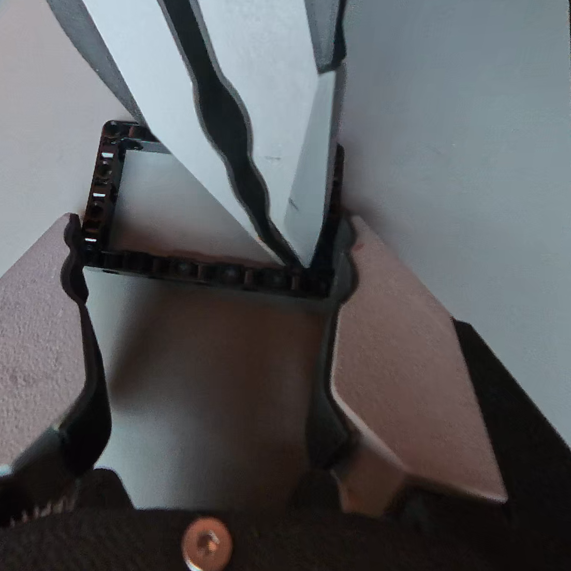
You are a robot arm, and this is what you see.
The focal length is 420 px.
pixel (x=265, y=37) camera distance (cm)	9.1
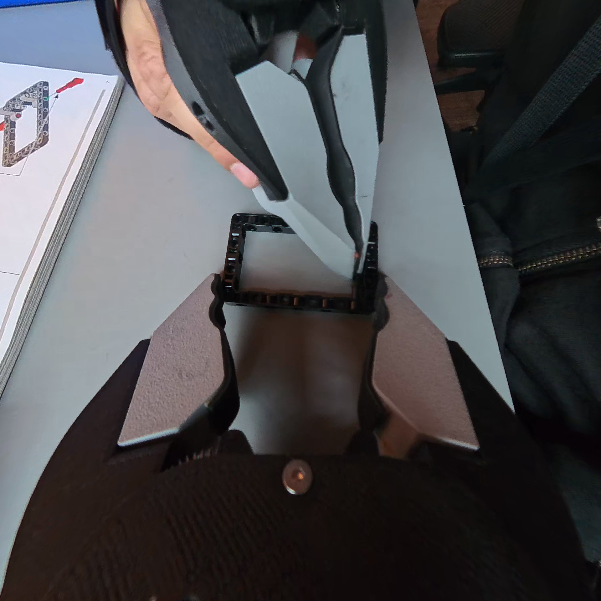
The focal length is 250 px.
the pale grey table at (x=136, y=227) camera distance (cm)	15.9
